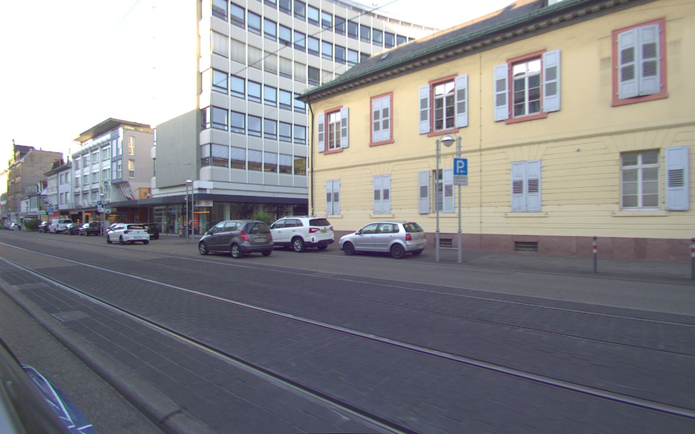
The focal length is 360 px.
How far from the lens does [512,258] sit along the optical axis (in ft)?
43.7

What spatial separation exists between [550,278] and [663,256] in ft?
18.7

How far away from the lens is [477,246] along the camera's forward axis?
15.7m

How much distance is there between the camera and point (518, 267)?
11.2m

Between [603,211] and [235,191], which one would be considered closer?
[603,211]

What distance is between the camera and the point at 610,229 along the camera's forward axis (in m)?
12.7

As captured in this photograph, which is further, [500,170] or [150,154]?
[150,154]

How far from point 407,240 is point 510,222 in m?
4.67

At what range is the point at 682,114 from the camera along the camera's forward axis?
11494mm

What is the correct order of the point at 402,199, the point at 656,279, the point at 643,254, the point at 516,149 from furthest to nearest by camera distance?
the point at 402,199 → the point at 516,149 → the point at 643,254 → the point at 656,279

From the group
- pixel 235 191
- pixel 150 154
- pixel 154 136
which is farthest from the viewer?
pixel 150 154

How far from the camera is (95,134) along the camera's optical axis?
5383cm

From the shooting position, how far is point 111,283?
8.33 meters

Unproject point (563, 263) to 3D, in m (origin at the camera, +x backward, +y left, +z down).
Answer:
(-11.73, -7.20, 1.51)

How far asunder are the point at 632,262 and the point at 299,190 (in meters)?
29.8

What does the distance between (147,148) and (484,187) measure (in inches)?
1749

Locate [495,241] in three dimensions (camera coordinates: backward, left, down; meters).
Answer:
(-15.27, -6.47, 1.05)

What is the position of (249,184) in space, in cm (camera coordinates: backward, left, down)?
(-3397, 872, -289)

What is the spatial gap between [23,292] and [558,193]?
16224 millimetres

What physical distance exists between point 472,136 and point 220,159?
23.0m

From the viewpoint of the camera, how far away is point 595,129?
1295 centimetres

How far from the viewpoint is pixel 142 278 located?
30.2ft

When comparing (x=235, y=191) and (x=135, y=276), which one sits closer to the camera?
(x=135, y=276)
